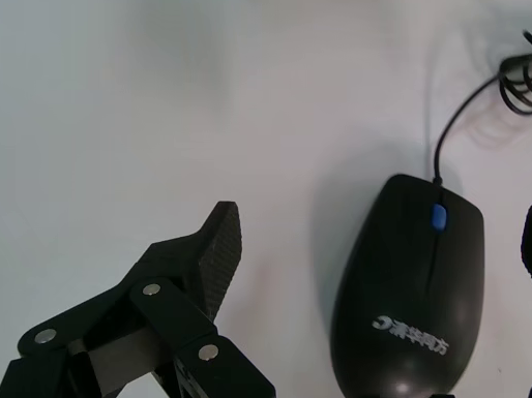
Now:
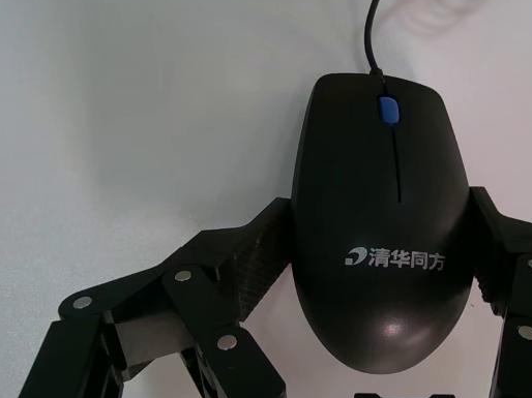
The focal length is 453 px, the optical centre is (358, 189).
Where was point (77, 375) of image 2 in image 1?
on the gripper
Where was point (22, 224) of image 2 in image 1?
hidden
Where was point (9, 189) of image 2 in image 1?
hidden
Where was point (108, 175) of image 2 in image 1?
hidden
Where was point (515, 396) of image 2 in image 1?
on the gripper
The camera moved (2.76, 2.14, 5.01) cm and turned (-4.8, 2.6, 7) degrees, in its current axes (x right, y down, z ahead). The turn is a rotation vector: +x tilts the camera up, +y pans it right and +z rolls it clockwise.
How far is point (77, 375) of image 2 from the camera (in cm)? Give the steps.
Same point in image 1: it moves with the camera, so can't triangulate
Depth by eye ~ 7.9 cm
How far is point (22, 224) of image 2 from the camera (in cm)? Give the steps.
Same point in image 1: hidden, so can't triangulate
Depth by eye ~ 15.1 cm
